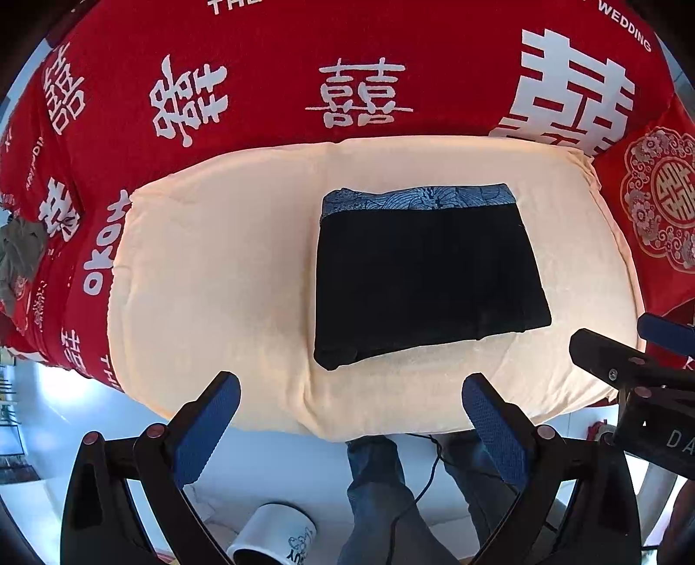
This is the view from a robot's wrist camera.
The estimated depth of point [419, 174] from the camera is 410 millimetres.
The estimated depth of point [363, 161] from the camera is 431 millimetres.
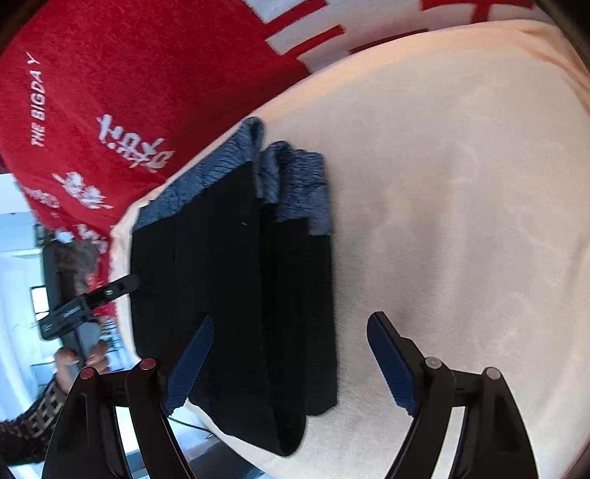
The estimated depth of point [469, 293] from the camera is 98 millimetres.
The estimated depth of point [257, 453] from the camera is 188 millimetres.
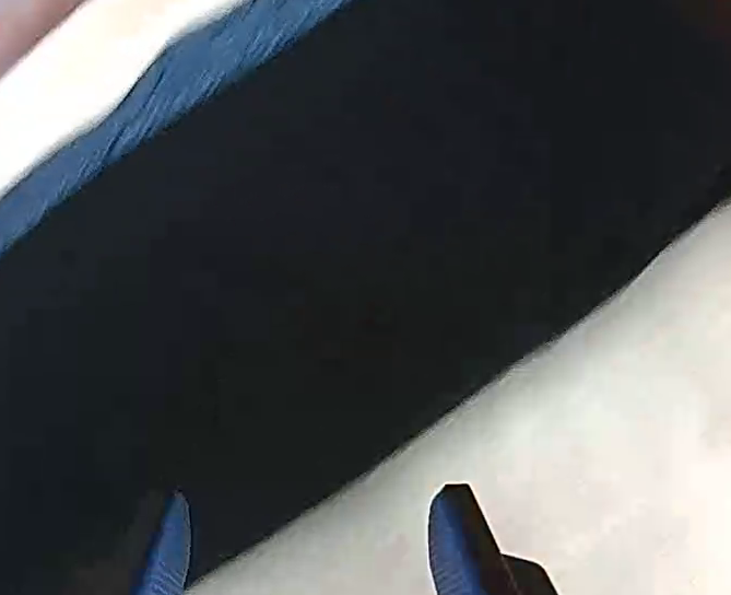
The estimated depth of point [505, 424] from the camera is 154 millimetres.
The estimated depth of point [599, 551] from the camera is 137 millimetres.
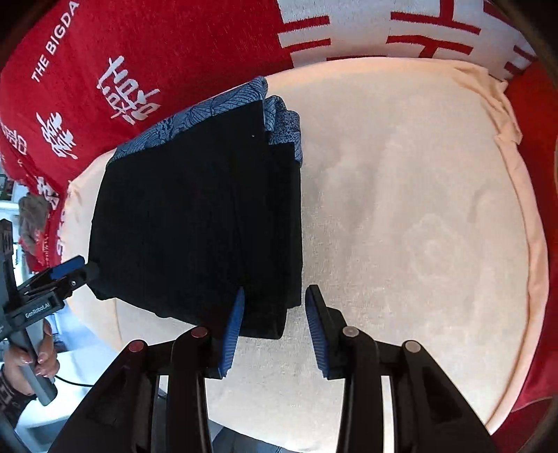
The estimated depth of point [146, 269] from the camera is 165 millimetres.
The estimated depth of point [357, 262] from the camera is 155 millimetres.
